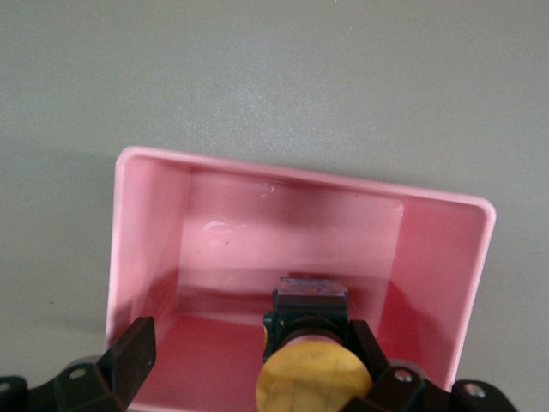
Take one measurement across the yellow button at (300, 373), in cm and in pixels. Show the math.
Actual size ≈ 3.8 cm
Endpoints: (259, 373), (368, 373)
Apparent size = 368 - 259 = 109 px
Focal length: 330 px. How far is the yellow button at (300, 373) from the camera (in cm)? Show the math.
Depth = focal length · actual size / apparent size = 330 · 3.8 / 109 = 11.5 cm
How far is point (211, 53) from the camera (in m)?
0.184
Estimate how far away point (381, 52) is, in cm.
18.4
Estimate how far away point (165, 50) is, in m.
0.184
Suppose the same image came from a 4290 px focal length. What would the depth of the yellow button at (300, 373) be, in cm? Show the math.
Depth = focal length · actual size / apparent size = 4290 · 3.8 / 109 = 149.6 cm
